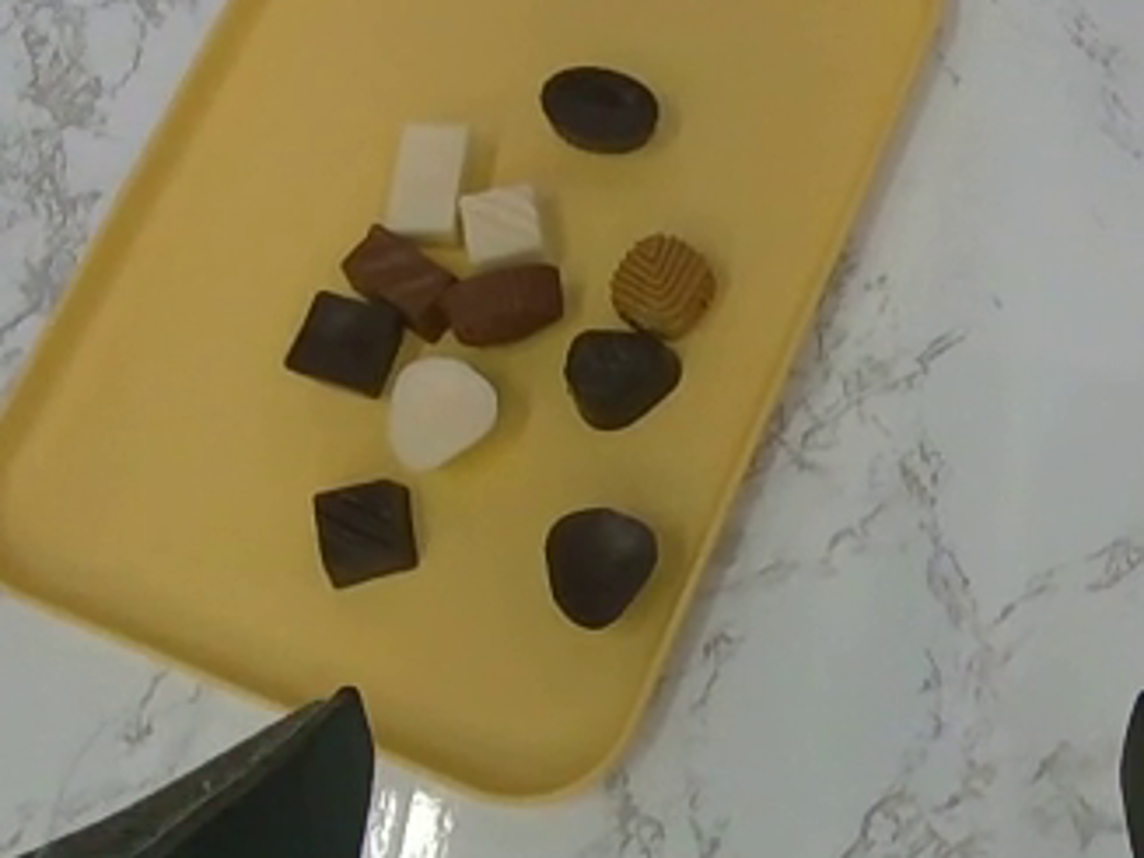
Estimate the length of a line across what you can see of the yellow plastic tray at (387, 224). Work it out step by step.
Actual size: about 22.0 cm
Opposite edges: (158, 126), (775, 392)
Size in the image = sqrt((775 - 158)^2 + (392 - 126)^2) = 672 px
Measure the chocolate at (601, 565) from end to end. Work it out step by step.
Actual size: about 3.3 cm
Opposite edges: (601, 509), (601, 628)
Size in the image = 628 - 509 = 119 px
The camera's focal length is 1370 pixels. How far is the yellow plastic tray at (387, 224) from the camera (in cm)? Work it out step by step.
Depth = focal length * actual size / size in the image = 1370 * 22.0 / 672 = 44.9 cm
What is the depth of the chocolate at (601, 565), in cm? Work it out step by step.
Depth = focal length * actual size / size in the image = 1370 * 3.3 / 119 = 38.0 cm
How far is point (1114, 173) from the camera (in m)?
0.43
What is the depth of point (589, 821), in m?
0.39
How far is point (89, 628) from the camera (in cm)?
39.5
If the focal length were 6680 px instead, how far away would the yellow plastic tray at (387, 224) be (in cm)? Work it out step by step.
Depth = focal length * actual size / size in the image = 6680 * 22.0 / 672 = 218.7 cm
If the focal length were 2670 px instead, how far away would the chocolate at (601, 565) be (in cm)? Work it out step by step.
Depth = focal length * actual size / size in the image = 2670 * 3.3 / 119 = 74.0 cm
